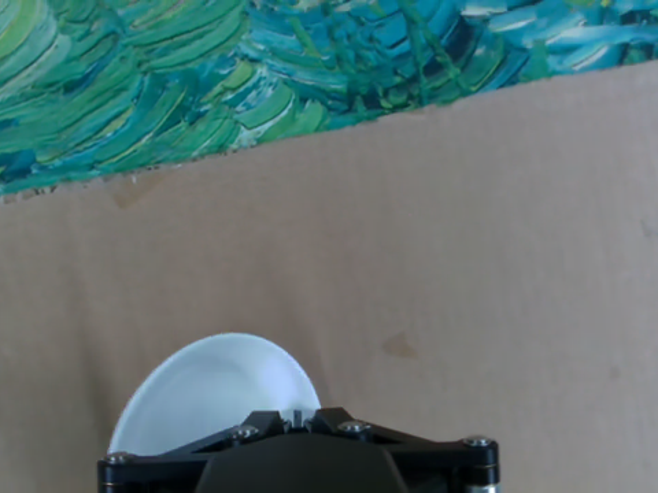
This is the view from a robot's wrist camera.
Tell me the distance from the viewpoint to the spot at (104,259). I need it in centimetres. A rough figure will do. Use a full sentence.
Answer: The estimated depth of the spot at (104,259) from the camera is 27 centimetres.
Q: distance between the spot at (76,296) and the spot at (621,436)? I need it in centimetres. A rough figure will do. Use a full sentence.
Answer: The real-world distance between the spot at (76,296) and the spot at (621,436) is approximately 28 centimetres.
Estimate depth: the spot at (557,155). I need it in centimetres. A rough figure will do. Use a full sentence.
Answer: The range from the camera to the spot at (557,155) is 31 centimetres.
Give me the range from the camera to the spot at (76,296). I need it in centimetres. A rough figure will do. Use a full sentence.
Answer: The camera is separated from the spot at (76,296) by 27 centimetres.
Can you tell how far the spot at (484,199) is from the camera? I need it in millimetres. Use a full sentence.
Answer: The estimated depth of the spot at (484,199) from the camera is 303 millimetres.
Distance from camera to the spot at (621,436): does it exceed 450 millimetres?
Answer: No
